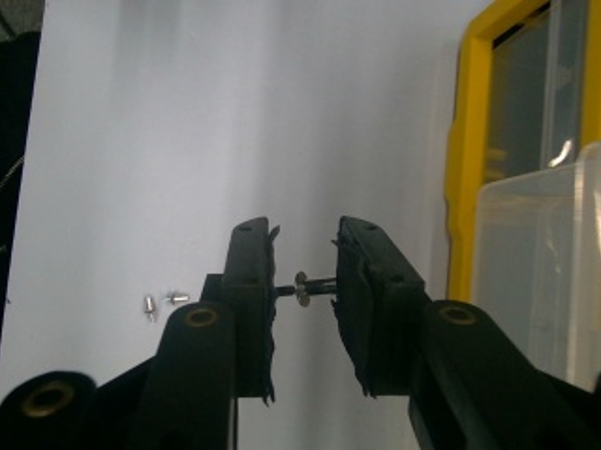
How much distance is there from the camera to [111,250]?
0.862 ft

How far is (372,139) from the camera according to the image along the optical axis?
0.997 ft

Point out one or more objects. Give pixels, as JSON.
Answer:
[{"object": "clear drawer", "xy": [585, 254]}, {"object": "small metal screw", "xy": [303, 285]}]

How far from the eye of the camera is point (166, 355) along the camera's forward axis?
60 mm

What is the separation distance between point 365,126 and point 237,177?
0.101 meters

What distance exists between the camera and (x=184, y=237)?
0.896 ft

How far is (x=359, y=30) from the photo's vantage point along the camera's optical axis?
0.304 m

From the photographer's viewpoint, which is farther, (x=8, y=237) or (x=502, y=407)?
(x=8, y=237)

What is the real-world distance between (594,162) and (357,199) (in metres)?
0.186

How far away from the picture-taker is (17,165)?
29.7cm

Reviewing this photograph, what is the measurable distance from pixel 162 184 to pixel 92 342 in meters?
0.114

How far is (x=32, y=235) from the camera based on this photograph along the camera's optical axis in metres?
0.253

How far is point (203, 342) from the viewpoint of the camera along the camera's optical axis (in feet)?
0.209

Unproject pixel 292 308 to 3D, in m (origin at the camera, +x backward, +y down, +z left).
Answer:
(-0.288, 0.059, 0.007)

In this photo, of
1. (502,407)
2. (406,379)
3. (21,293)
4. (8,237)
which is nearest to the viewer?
(502,407)

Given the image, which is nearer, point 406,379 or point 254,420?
point 406,379

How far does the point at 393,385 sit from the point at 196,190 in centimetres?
22.1

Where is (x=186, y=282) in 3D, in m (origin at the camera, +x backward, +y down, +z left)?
(-0.273, 0.039, 0.078)
